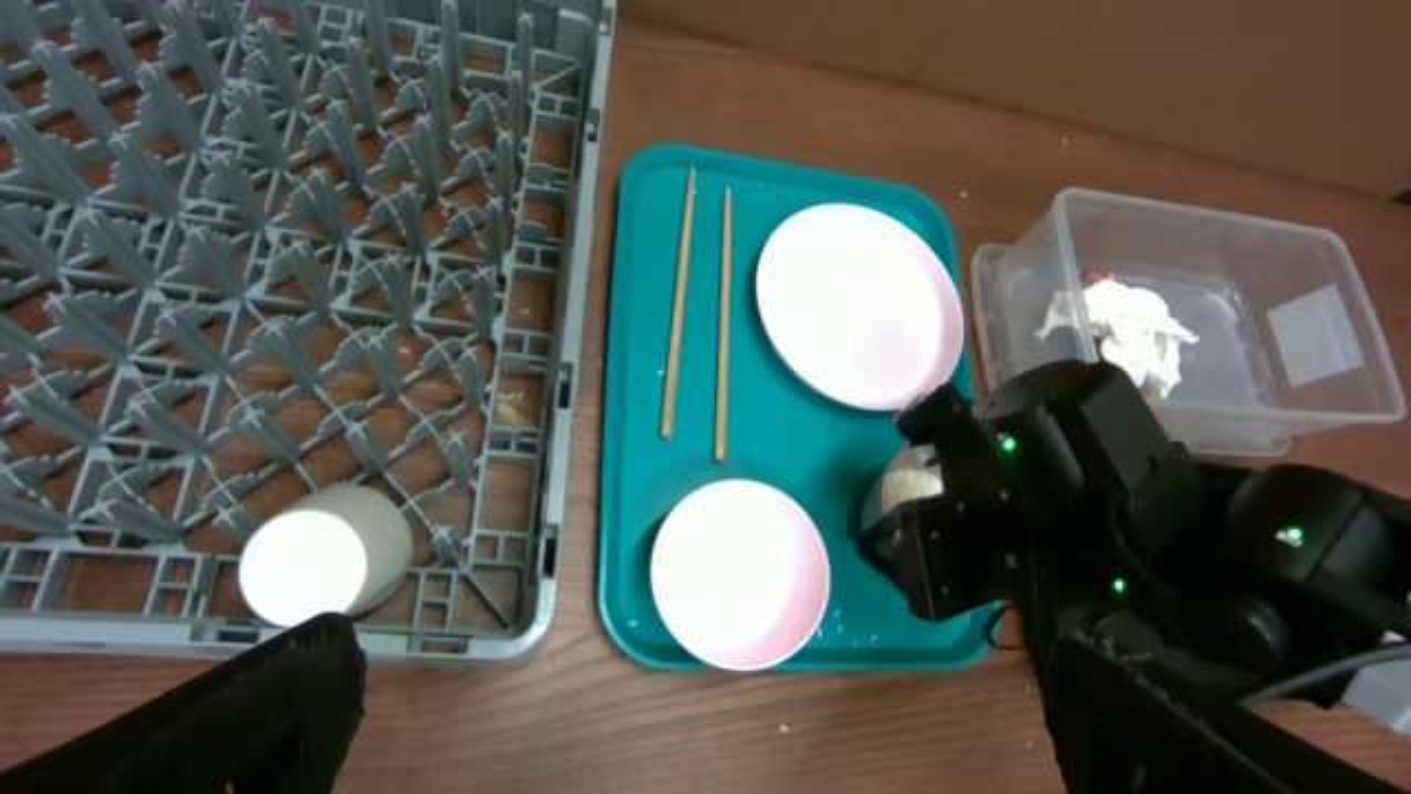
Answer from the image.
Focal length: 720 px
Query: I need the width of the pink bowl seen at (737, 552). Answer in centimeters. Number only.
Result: 11.8
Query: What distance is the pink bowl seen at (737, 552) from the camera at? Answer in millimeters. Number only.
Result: 483
